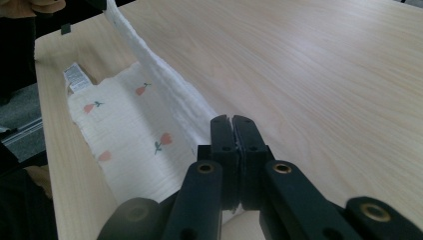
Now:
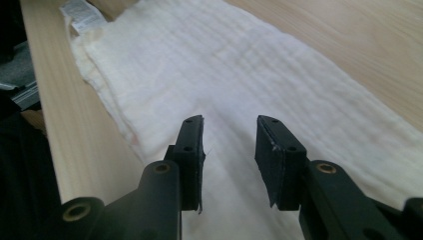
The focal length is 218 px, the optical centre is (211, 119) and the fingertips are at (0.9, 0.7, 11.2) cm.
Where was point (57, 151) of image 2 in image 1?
[57, 203]
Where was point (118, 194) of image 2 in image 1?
out of view
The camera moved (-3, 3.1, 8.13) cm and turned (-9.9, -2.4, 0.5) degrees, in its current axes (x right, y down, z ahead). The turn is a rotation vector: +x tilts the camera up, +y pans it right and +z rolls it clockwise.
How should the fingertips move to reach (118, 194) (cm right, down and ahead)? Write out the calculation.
Match in image 1: out of view, so can't triangulate
Depth by eye ≈ 13.2 cm
Right of the camera = (x - centre x) · depth / focal length = (118 - 211) · 13.2 / 218 = -5.6 cm
Down from the camera = (y - centre y) · depth / focal length = (194 - 119) · 13.2 / 218 = 4.5 cm
Offset = (right, down, depth) - fingertips = (-5.6, 4.5, 13.2) - (0.9, 0.7, 11.2) = (-6.5, 3.8, 2.0) cm
Between the fingers? no
